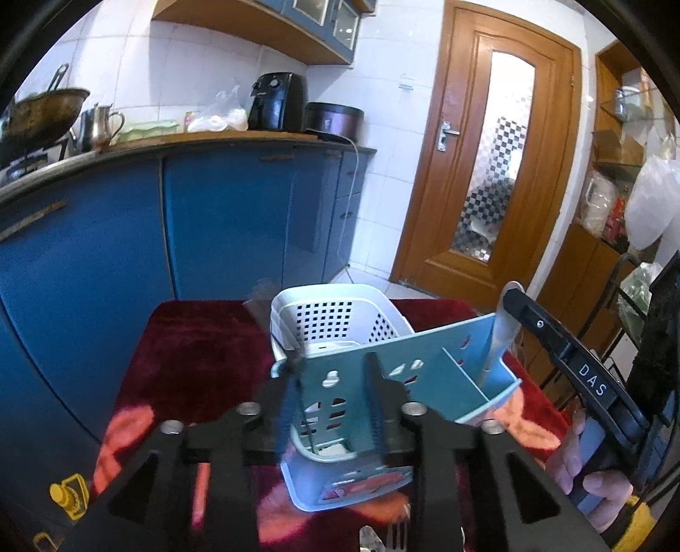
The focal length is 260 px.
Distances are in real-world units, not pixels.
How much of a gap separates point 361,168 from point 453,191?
53.0 cm

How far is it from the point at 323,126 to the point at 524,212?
46.32 inches

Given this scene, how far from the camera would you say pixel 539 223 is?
1.109 metres

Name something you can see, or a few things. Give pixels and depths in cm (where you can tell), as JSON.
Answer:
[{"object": "blurred fork", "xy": [298, 374]}, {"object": "light blue utensil caddy", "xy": [440, 388], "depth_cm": 18.4}, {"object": "white perforated basket", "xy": [336, 314], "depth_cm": 31.3}, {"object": "red cloth", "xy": [191, 353], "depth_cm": 28.5}, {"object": "wooden door", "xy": [480, 170], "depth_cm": 115.6}]

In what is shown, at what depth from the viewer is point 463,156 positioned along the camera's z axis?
3.807ft

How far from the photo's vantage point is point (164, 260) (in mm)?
469

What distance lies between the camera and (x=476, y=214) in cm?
128.4

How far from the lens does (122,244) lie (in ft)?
1.171

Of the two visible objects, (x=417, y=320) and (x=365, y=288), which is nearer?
(x=365, y=288)

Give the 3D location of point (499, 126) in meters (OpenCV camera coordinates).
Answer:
(0.876, -0.876, 0.988)

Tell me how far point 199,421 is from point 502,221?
156.3 cm

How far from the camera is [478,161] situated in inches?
44.77

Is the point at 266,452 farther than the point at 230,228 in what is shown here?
No

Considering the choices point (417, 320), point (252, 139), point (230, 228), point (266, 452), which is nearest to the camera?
point (266, 452)

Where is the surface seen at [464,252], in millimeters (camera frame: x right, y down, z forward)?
(772, -229, 1413)

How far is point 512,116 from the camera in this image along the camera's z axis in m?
0.924

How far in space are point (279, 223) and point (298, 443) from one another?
0.819 metres

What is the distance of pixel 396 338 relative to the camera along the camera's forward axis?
158mm
